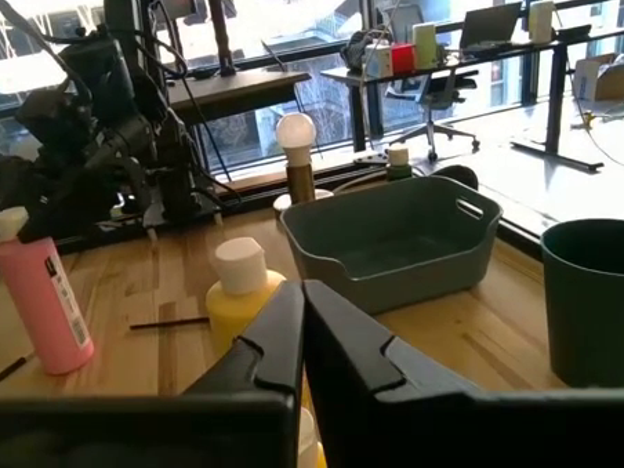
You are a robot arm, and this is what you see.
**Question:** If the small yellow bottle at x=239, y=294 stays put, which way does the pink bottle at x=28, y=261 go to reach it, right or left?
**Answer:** Right

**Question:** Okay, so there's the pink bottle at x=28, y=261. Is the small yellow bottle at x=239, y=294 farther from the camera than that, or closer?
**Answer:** Closer

